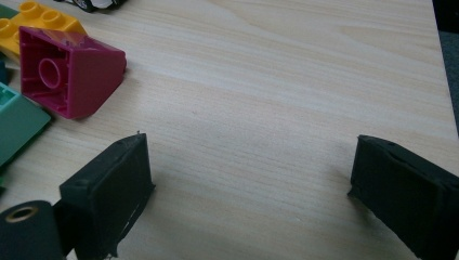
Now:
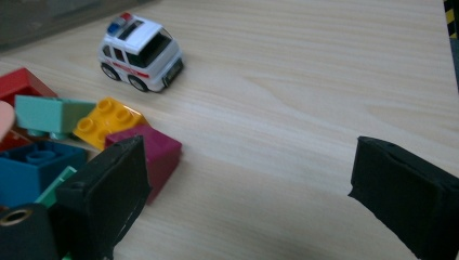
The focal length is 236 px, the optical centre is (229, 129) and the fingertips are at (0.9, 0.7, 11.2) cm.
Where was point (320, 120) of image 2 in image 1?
[289, 39]
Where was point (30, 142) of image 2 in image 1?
out of view
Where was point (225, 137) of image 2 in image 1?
[181, 54]
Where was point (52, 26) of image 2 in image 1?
out of view
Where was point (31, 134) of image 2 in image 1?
out of view
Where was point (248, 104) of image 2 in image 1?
[209, 24]
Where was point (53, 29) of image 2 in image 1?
out of view
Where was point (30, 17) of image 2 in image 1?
out of view
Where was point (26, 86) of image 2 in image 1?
out of view
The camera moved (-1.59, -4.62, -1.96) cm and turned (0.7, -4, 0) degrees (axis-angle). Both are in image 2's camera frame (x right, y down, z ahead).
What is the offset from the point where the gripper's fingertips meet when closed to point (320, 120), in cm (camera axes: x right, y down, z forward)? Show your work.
Same point in image 1: (289, 39)
Lens distortion: small
Without the rotation = (289, 39) rotated by (-0.7, 4, 0) degrees = (307, 40)
Disparity in y = 40 - 120 = -80 px
Pixels from centre = 40 - 129 = -89 px
Depth = (focal length * move down - pixels from centre * move ahead) / disparity = (236 * (-4.62) - (-89) * (-1.96)) / (-80) = (-1090.32 - 174.44) / (-80) = -1264.76 / (-80) = 15.8 cm
Right of the camera = (x - centre x) * depth / focal length = (320 - 229) * 15.8 / 236 = 6.1 cm
Down from the camera = (y - centre y) * depth / focal length = (120 - 129) * 15.8 / 236 = -0.6 cm
Offset = (right, down, depth) - fingertips = (6.1, -0.6, 15.8) - (0.9, 0.7, 11.2) = (5.2, -1.3, 4.6) cm
Between the fingers? no
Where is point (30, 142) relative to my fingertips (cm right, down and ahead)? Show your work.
Same point in image 1: out of view, so can't triangulate
Depth ~ 14.6 cm
Right of the camera = (x - centre x) * depth / focal length = (30 - 229) * 14.6 / 236 = -12.3 cm
Down from the camera = (y - centre y) * depth / focal length = (142 - 129) * 14.6 / 236 = 0.8 cm
Offset = (right, down, depth) - fingertips = (-12.3, 0.8, 14.6) - (0.9, 0.7, 11.2) = (-13.2, 0.1, 3.4) cm
Between the fingers? no
